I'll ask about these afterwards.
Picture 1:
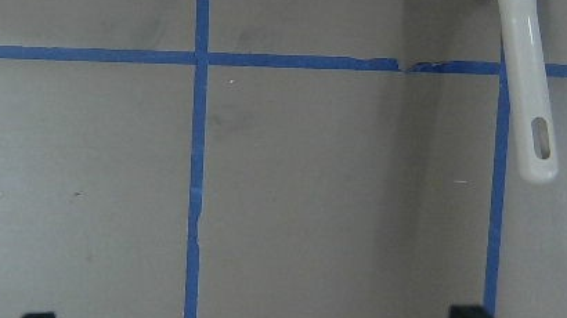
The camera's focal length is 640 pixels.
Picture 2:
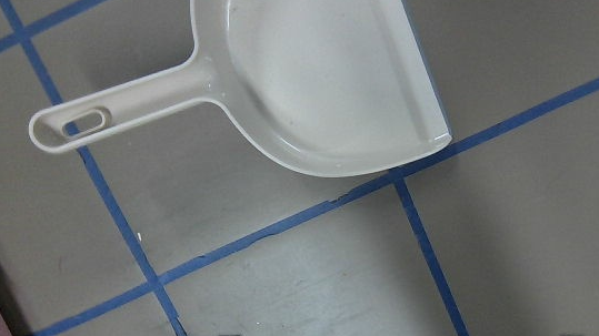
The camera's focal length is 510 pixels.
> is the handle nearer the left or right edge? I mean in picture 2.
left
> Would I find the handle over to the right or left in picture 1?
right
